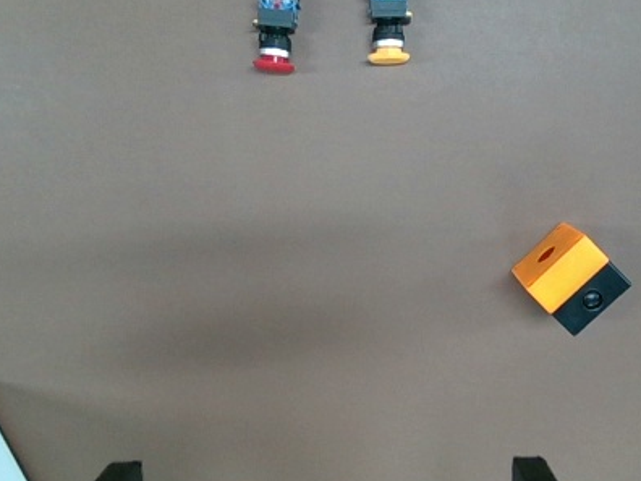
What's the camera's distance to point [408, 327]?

The depth is 65.0 cm.

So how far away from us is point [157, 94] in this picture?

62.7 cm from the camera.

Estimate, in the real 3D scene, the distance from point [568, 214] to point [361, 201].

20.8 cm

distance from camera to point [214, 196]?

Depth: 64.2 cm.

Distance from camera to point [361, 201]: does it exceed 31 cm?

yes

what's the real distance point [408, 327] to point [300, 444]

Around 17.9 cm, point to point.

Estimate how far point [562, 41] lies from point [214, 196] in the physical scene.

Roughly 37.1 cm in a straight line.

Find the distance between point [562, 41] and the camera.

It's 57.7 cm away.

